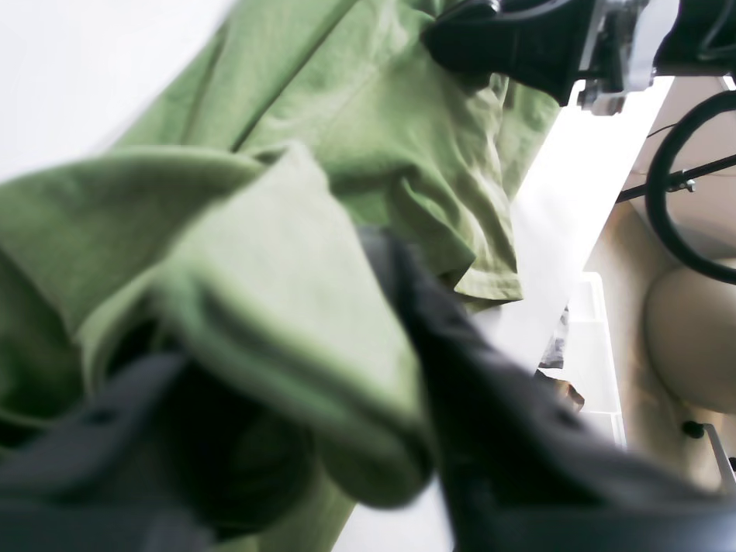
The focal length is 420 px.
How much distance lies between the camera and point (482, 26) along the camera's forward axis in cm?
26.8

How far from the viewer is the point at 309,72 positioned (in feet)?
0.77

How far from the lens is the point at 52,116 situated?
6.26 inches

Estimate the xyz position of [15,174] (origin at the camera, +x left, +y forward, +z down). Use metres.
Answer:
(0.138, 0.154, -0.040)

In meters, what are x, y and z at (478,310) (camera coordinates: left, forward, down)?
(-0.072, 0.281, 0.023)

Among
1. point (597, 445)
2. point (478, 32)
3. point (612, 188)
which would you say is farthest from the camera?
point (612, 188)

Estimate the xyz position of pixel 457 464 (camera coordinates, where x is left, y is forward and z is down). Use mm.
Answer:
(-14, 69, 31)

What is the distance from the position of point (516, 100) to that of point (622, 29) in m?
0.11

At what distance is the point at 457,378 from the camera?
0.229ft

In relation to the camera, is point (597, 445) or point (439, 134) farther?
point (439, 134)

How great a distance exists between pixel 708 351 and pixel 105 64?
2089 mm

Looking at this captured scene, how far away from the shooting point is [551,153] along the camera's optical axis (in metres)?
0.35

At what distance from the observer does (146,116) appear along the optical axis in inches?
7.12

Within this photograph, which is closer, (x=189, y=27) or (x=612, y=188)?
(x=189, y=27)

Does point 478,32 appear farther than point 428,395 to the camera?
Yes

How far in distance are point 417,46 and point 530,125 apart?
0.379ft

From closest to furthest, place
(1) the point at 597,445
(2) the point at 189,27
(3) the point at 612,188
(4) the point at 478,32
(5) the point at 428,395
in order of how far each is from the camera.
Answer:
(1) the point at 597,445
(5) the point at 428,395
(2) the point at 189,27
(4) the point at 478,32
(3) the point at 612,188

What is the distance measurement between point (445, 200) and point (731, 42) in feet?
0.55

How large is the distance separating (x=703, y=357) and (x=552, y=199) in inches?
70.46

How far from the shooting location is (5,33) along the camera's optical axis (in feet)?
0.50

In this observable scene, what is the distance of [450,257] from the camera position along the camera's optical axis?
0.25 meters

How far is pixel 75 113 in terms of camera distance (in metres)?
0.16

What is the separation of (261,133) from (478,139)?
15.5cm
